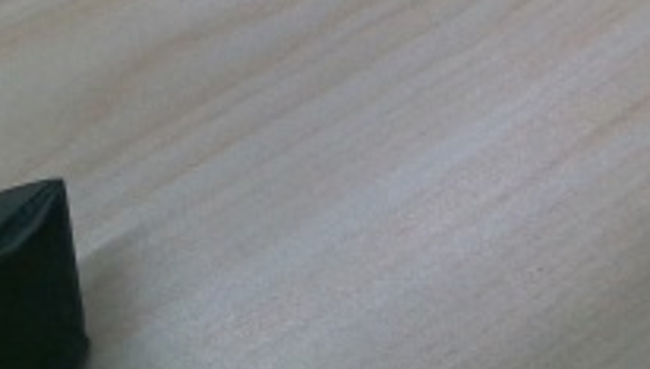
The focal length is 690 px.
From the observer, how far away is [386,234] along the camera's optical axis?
10.4 centimetres

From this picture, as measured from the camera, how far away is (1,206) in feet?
0.255

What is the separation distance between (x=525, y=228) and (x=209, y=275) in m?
0.048

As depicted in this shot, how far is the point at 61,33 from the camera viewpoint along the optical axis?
0.399 ft

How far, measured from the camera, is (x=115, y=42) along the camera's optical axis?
0.121m

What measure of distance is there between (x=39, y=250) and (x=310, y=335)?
0.040 meters

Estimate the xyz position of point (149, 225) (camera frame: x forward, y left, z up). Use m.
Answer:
(0.106, 0.027, -0.006)

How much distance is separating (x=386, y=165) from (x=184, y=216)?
3.3cm

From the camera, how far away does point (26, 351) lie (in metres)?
0.075

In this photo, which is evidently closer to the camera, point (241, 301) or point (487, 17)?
point (241, 301)

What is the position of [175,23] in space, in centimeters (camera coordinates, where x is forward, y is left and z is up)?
(12.2, 2.7, 2.9)

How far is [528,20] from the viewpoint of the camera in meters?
0.120

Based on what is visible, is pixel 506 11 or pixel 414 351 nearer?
pixel 414 351

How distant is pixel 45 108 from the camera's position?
11.5 centimetres

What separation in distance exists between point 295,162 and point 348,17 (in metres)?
0.030

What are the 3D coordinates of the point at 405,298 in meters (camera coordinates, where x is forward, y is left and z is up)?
(0.100, -0.012, -0.016)

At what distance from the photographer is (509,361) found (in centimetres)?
9.6

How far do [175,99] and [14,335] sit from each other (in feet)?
0.174

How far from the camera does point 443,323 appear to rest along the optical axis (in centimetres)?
9.9

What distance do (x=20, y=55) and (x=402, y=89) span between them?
2.63 inches
